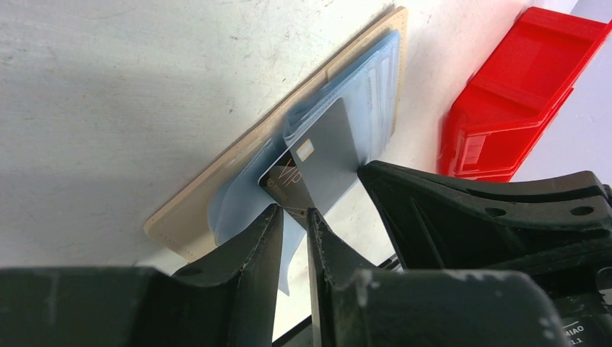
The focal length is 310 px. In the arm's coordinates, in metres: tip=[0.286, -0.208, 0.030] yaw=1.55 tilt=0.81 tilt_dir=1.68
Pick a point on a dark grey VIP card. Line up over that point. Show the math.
Dark grey VIP card: pixel (281, 182)
Going straight down, the gripper lands at: (274, 198)
Error right in the picture ≈ 0.006 m
Error up in the picture ≈ 0.007 m
Picture right, in the arm's axes = (cos(yaw), sin(yaw)) = (cos(1.55), sin(1.55)) = (0.021, 1.000)
Picture up, in the arm's axes = (-sin(yaw), cos(yaw)) = (-1.000, 0.021)
Move = error right × picture right + error up × picture up = 0.006 × (0.021, 1.000) + 0.007 × (-1.000, 0.021) = (-0.007, 0.006) m
New position = tip + move = (0.286, -0.208) + (-0.007, 0.006) = (0.279, -0.202) m
Length of the move = √((-0.007)² + 0.006²) = 0.009 m
Already lined up (within 0.02 m)? 0.009 < 0.02, so yes
